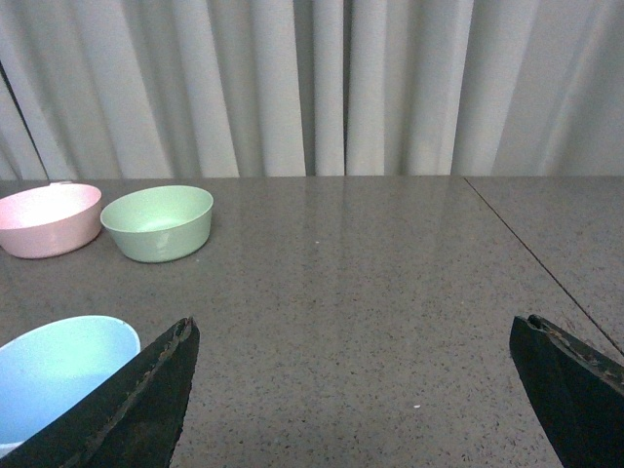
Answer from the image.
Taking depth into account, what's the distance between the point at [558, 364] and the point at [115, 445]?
0.088 metres.
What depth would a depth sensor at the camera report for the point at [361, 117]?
0.587 metres.
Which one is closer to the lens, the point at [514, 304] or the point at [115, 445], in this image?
The point at [115, 445].
